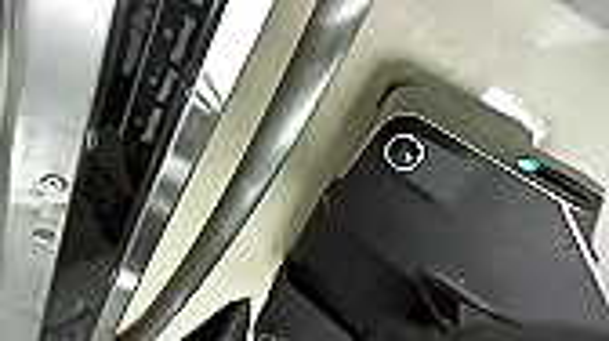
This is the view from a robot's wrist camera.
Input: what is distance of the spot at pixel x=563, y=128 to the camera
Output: Maybe 627 millimeters.
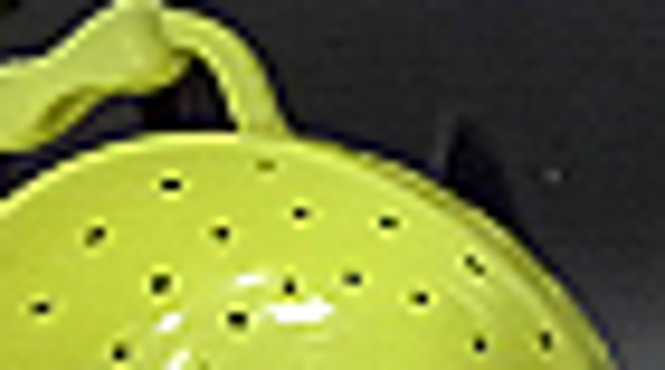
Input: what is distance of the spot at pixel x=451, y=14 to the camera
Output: Maybe 443 millimeters.
